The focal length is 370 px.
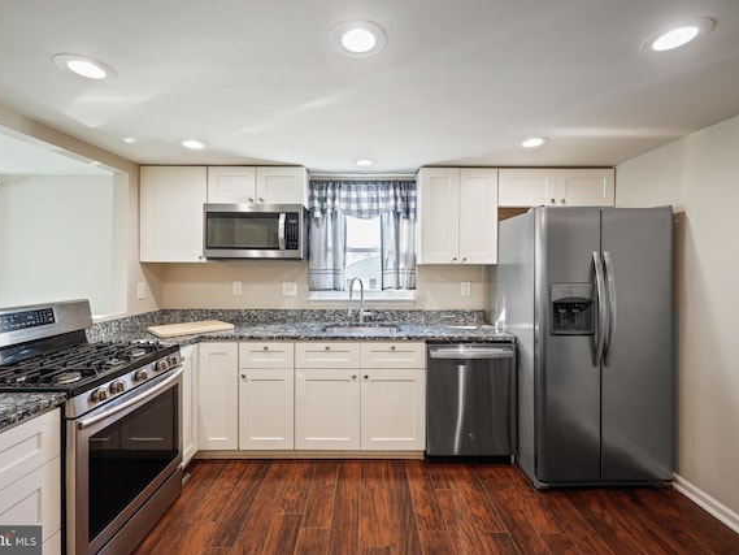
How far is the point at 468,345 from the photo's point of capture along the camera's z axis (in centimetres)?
263

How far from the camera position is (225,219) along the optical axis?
9.59 feet

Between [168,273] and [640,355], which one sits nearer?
[640,355]

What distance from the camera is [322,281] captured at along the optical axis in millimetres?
3306

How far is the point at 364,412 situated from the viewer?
266 centimetres

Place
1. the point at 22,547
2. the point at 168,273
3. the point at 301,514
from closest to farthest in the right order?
1. the point at 22,547
2. the point at 301,514
3. the point at 168,273

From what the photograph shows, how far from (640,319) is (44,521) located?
10.1ft

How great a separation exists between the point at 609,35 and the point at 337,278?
8.04 ft

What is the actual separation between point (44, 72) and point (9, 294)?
3.22 metres

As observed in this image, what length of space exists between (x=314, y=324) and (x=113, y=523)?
6.05ft

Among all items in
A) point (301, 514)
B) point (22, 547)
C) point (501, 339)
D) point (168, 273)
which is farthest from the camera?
point (168, 273)

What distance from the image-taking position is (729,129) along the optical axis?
2064mm

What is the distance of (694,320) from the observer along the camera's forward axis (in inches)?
89.0

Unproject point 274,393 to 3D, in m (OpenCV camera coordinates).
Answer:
(-0.68, 0.83, 2.65)

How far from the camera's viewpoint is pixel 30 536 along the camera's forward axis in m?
1.28

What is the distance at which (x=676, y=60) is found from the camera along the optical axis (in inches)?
58.7

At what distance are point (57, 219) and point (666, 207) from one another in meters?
5.15

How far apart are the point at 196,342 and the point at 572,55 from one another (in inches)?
104

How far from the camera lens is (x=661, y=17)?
124cm

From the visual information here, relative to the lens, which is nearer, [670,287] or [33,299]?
[670,287]

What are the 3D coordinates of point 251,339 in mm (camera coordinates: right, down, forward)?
(-845, 445, 2644)

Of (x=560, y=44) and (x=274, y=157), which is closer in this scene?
(x=560, y=44)

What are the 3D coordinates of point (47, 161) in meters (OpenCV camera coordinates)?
(-2.83, -1.01, 3.24)
